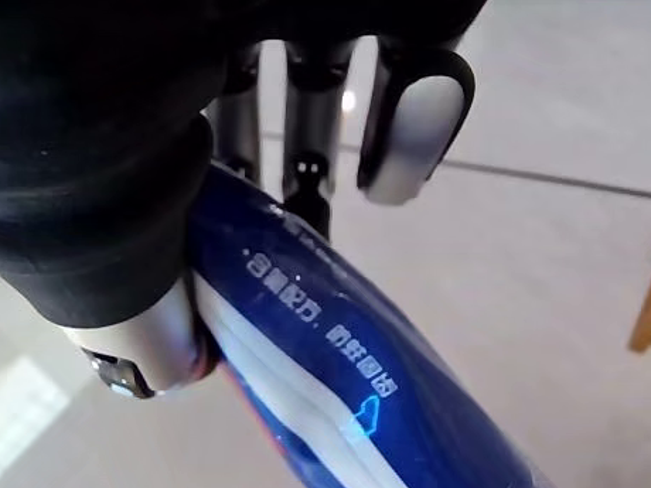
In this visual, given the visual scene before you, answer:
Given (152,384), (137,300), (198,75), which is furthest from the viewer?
(152,384)

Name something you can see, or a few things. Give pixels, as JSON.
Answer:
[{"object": "toothpaste tube", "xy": [394, 393]}]

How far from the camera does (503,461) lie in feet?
0.379

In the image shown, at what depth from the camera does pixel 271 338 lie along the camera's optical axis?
0.097m

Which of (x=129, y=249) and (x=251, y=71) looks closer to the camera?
(x=129, y=249)

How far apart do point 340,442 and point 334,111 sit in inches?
3.46

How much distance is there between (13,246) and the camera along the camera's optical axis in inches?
2.37

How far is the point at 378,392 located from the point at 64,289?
2.79 inches

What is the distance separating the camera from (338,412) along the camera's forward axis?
101mm

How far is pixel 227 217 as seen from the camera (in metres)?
0.097

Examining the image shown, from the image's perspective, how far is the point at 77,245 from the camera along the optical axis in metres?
0.063

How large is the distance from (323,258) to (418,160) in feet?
0.127

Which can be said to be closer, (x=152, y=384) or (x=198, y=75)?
(x=198, y=75)

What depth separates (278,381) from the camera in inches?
3.94

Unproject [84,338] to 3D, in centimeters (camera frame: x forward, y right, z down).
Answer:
(8.4, -5.0, 2.0)

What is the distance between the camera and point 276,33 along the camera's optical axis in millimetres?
74

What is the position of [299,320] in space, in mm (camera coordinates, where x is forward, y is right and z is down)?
(97, -6, 17)
